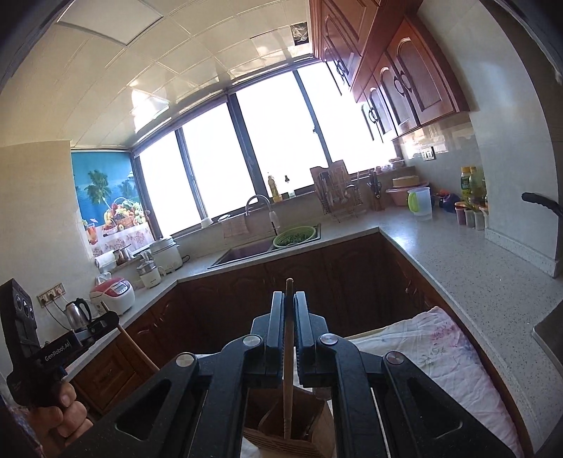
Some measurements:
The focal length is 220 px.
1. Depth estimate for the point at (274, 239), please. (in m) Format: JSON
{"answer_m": 1.55}
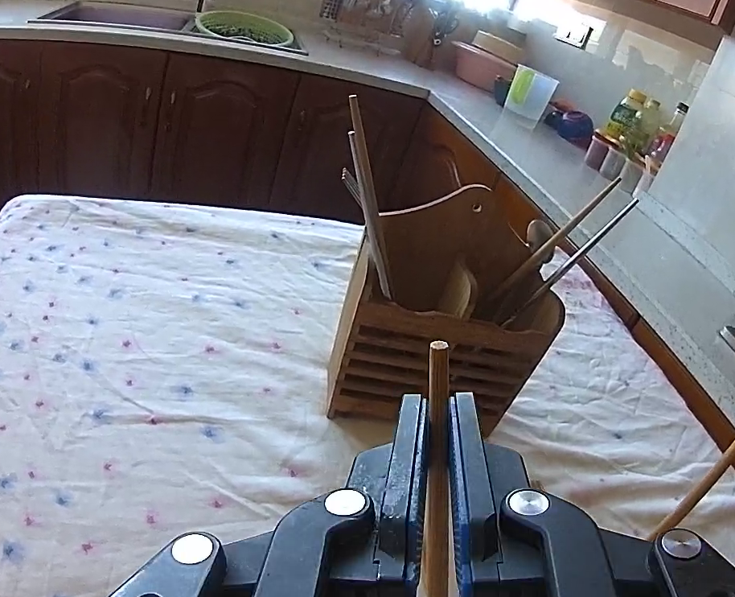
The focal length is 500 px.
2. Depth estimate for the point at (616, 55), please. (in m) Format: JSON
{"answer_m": 1.30}
